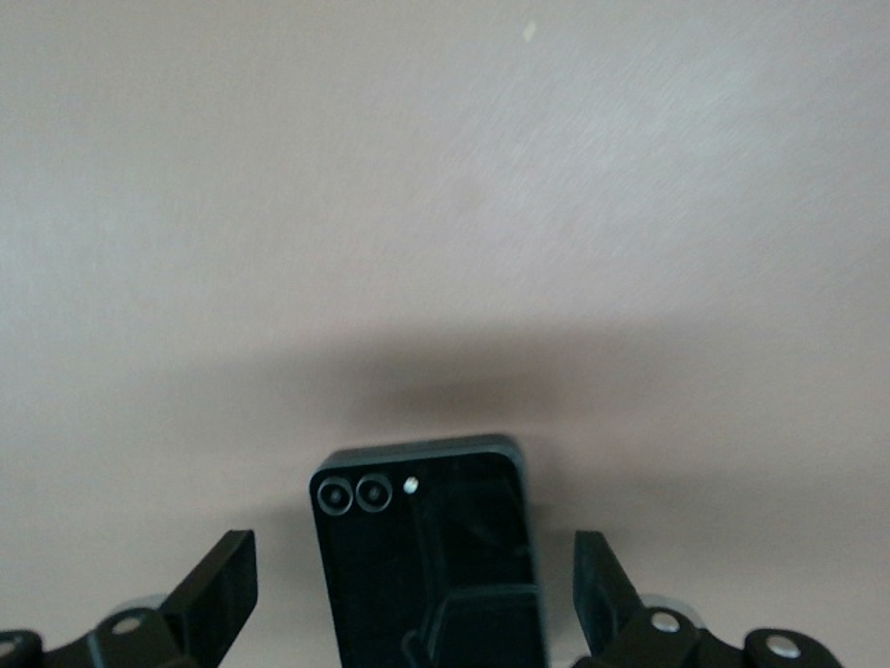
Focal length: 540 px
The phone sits 17 cm from the camera.
